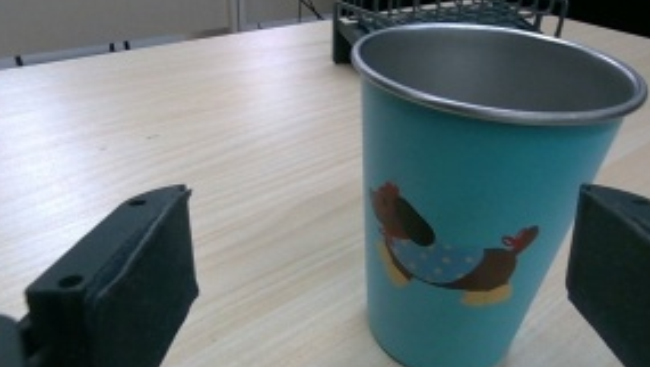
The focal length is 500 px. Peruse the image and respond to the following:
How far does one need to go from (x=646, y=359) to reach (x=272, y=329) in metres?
0.142

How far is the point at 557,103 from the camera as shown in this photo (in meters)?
0.173

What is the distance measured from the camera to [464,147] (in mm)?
124

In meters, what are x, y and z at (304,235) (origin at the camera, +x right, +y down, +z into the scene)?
(-0.010, 0.026, 0.244)

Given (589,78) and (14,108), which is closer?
(589,78)

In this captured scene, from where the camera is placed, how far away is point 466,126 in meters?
0.121

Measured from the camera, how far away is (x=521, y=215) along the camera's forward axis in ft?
0.438

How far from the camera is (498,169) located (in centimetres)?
12.5

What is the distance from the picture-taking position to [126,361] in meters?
0.073

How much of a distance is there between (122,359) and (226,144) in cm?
25.9

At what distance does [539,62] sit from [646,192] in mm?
170

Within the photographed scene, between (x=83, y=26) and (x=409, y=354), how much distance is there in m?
1.634

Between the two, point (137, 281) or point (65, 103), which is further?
point (65, 103)

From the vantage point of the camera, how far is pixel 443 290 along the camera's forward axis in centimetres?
15.4

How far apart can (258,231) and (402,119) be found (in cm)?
13.3

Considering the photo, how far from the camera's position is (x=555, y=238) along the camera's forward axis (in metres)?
0.147

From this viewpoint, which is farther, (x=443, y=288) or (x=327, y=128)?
(x=327, y=128)

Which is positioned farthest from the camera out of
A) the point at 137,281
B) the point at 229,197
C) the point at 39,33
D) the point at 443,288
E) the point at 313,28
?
the point at 39,33

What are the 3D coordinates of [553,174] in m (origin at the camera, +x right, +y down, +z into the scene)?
(0.059, -0.002, 0.126)

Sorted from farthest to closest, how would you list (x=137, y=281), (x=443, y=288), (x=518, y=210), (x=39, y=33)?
(x=39, y=33)
(x=443, y=288)
(x=518, y=210)
(x=137, y=281)

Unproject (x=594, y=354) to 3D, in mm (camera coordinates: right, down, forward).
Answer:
(105, 67, 189)

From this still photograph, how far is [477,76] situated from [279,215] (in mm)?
122

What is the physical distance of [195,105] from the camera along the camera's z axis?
375 mm
